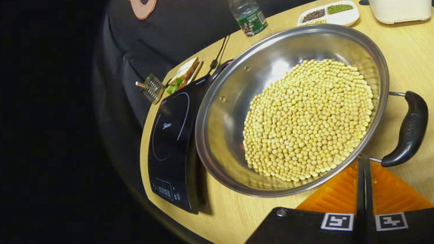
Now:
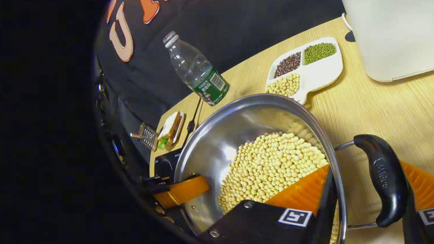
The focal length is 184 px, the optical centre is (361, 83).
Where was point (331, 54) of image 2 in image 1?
[350, 9]
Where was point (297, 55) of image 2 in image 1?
[321, 10]
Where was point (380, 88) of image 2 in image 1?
[385, 28]
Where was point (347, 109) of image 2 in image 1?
hidden
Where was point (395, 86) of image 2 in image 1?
[395, 27]
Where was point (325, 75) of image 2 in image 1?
[346, 22]
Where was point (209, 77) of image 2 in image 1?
[256, 13]
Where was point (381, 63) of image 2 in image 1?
[388, 11]
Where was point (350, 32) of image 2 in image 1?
out of view
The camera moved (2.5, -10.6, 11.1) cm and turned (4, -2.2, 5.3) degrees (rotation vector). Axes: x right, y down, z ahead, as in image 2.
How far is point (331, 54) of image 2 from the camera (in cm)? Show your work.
Same point in image 1: (350, 9)
Lens distortion: too large to triangulate
Depth ≈ 30.7 cm
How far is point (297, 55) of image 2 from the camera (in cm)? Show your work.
Same point in image 1: (321, 10)
Lens distortion: too large to triangulate
Depth ≈ 34.6 cm
